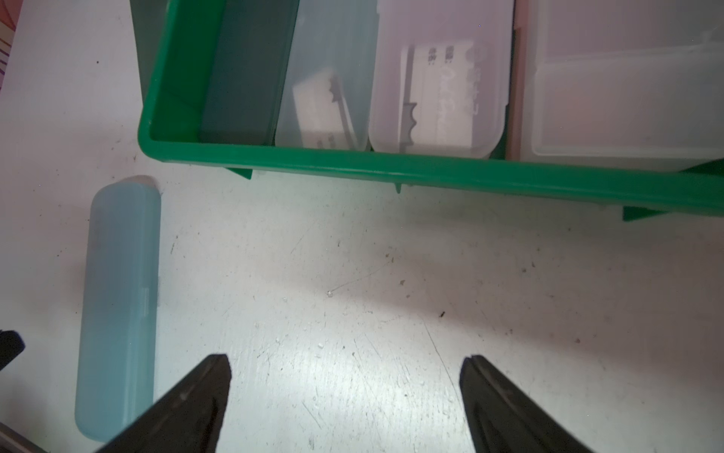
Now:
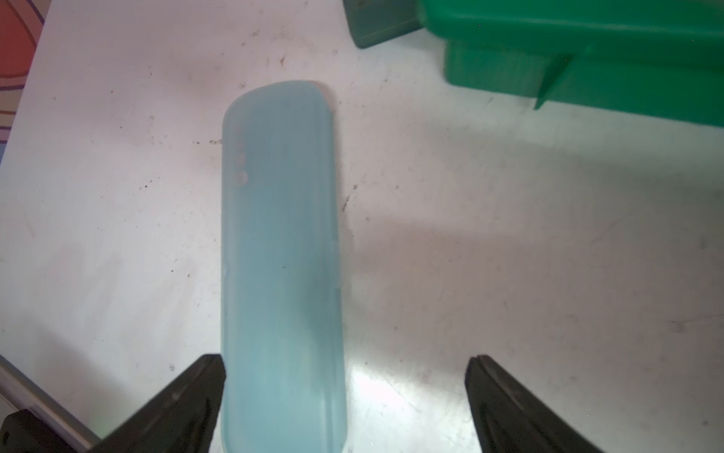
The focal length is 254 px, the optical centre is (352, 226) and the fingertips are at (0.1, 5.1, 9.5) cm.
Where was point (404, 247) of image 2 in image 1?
[203, 271]
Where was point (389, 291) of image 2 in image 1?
[197, 300]
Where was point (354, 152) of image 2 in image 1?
[174, 214]
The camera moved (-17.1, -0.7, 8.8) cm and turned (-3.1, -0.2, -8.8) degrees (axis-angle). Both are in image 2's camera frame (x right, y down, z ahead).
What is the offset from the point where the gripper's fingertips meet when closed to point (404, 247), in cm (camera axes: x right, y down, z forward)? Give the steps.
In image 1: (203, 271)
Lens distortion: small
Corrected for the turn = (203, 271) rotated by (3.1, 0.2, 8.8) degrees = (201, 234)
Shift in x = 201 - 404 = -203 px
Pixels from centre = 201 - 352 = -151 px
Depth = (focal length * move right - pixels from centre * move ahead) / shift = (254 * (-17.1) - (-151) * 8.8) / (-203) = (-4343.4 - (-1328.8)) / (-203) = -3014.6 / (-203) = 14.9 cm
Right of the camera = (x - centre x) * depth / focal length = (404 - 352) * 14.9 / 254 = 3.1 cm
Down from the camera = (y - centre y) * depth / focal length = (247 - 226) * 14.9 / 254 = 1.2 cm
From the fingertips = (right, down, depth) - fingertips = (3.1, 1.2, 14.9) - (0.1, 5.1, 9.5) = (3.0, -3.9, 5.4) cm
Between the fingers? no
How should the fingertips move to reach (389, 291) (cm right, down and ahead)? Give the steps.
In image 1: (197, 300)
Lens distortion: small
Corrected for the turn = (197, 300) rotated by (3.1, 0.2, 8.8) degrees = (192, 261)
Shift in x = 192 - 389 = -197 px
Pixels from centre = 192 - 352 = -160 px
Depth = (focal length * move right - pixels from centre * move ahead) / shift = (254 * (-17.1) - (-160) * 8.8) / (-197) = (-4343.4 - (-1408)) / (-197) = -2935.4 / (-197) = 14.9 cm
Right of the camera ~ 2.2 cm
Down from the camera ~ 3.5 cm
From the fingertips = (right, down, depth) - fingertips = (2.2, 3.5, 14.9) - (0.1, 5.1, 9.5) = (2.1, -1.6, 5.4) cm
Between the fingers? no
